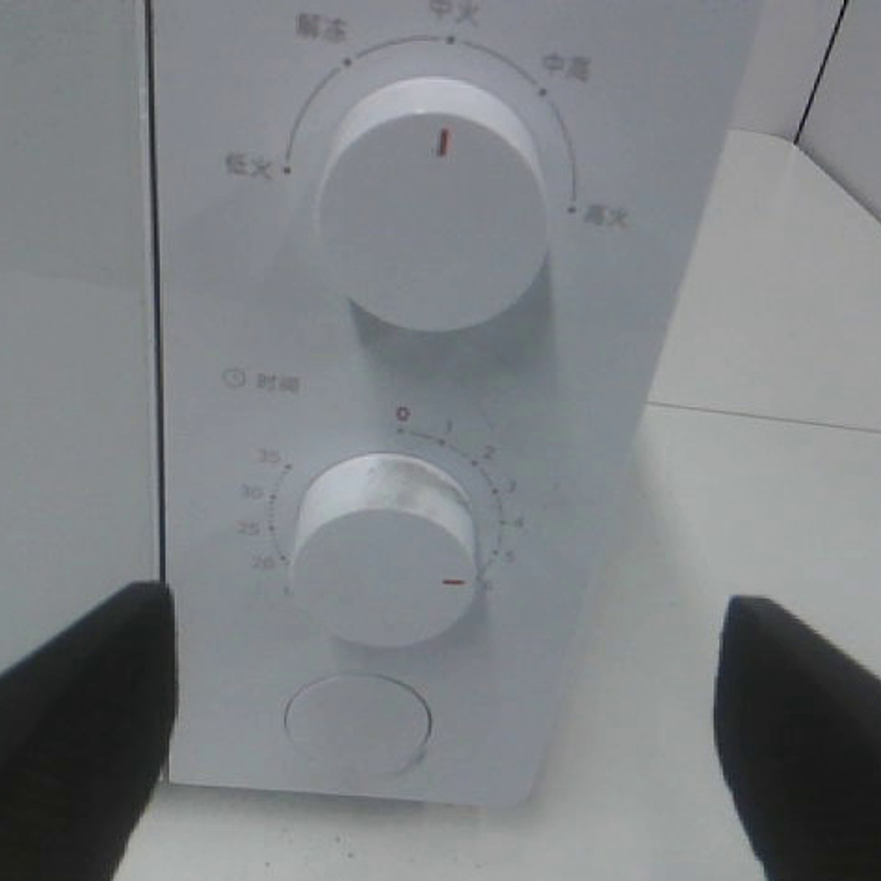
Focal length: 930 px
Question: If this were one lens of a stereo pair, which would show the smaller disparity between left and right images: the power knob located at (x=435, y=203) or the round button located at (x=355, y=723)?
Answer: The round button

Question: After exchanging the positions of the round button located at (x=355, y=723) and the power knob located at (x=435, y=203), would the camera see the power knob located at (x=435, y=203) as the nearer of the two?
Answer: No

Question: Scanning the photo bottom row first and moving up, which gets encountered later, the timer knob located at (x=387, y=549) or the round button located at (x=355, y=723)?
Answer: The timer knob

